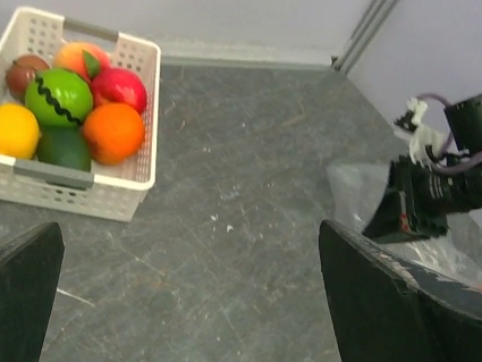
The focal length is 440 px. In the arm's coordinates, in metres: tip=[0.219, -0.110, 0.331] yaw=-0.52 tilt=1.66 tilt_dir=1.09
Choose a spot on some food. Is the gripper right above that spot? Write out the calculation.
Food: at (8, 131)
Where the gripper would land: below the picture
Gap right in the picture: about -0.131 m
Gap up in the picture: about 0.290 m
Picture right, in the arm's axes = (cos(yaw), sin(yaw)) = (cos(-0.52), sin(-0.52)) = (0.868, -0.497)
Picture up, in the arm's axes = (-sin(yaw), cos(yaw)) = (0.497, 0.868)
Move = gap right * picture right + gap up * picture up = -0.131 * (0.868, -0.497) + 0.290 * (0.497, 0.868) = (0.030, 0.317) m
Goal = tip + move = (0.219, -0.110) + (0.030, 0.317) = (0.249, 0.207) m
Distance to move = sqrt(0.030^2 + 0.317^2) = 0.318 m
Lined up (within 0.02 m)? 0.318 >= 0.02, so no
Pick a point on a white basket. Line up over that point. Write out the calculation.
White basket: at (109, 193)
Where the gripper would land: below the picture
Gap right in the picture: about -0.009 m
Gap up in the picture: about 0.237 m
Picture right, in the arm's axes = (cos(yaw), sin(yaw)) = (cos(-0.52), sin(-0.52)) = (0.868, -0.497)
Picture up, in the arm's axes = (-sin(yaw), cos(yaw)) = (0.497, 0.868)
Move = gap right * picture right + gap up * picture up = -0.009 * (0.868, -0.497) + 0.237 * (0.497, 0.868) = (0.110, 0.210) m
Goal = tip + move = (0.219, -0.110) + (0.110, 0.210) = (0.329, 0.100) m
Distance to move = sqrt(0.110^2 + 0.210^2) = 0.237 m
Lined up before moving (within 0.02 m)? 0.237 >= 0.02, so no
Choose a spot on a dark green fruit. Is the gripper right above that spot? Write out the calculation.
Dark green fruit: at (64, 145)
Where the gripper would land: below the picture
Gap right in the picture: about -0.070 m
Gap up in the picture: about 0.295 m
Picture right, in the arm's axes = (cos(yaw), sin(yaw)) = (cos(-0.52), sin(-0.52)) = (0.868, -0.497)
Picture up, in the arm's axes = (-sin(yaw), cos(yaw)) = (0.497, 0.868)
Move = gap right * picture right + gap up * picture up = -0.070 * (0.868, -0.497) + 0.295 * (0.497, 0.868) = (0.086, 0.291) m
Goal = tip + move = (0.219, -0.110) + (0.086, 0.291) = (0.305, 0.181) m
Distance to move = sqrt(0.086^2 + 0.291^2) = 0.303 m
Lined up (within 0.02 m)? 0.303 >= 0.02, so no
